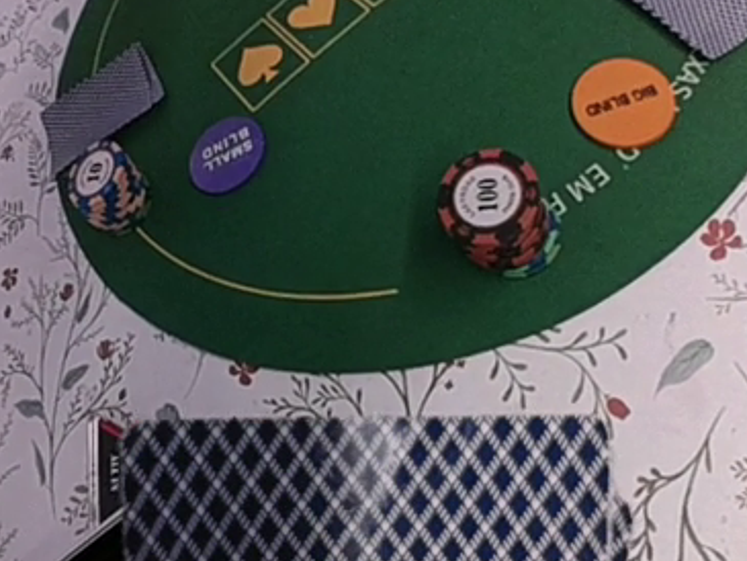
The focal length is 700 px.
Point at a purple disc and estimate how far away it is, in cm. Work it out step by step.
Location: (224, 162)
Edges: (196, 186), (257, 125)
Size in pixels = sqrt((257 - 196)^2 + (186 - 125)^2) = 86 px
Physical size ≈ 4.7 cm
Depth = focal length * physical size / size in pixels = 700 * 4.7 / 86 = 38.3 cm
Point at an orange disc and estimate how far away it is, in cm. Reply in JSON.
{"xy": [623, 103], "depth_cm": 29.6}
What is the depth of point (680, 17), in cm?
29.5
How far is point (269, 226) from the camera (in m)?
0.348
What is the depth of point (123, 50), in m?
0.431
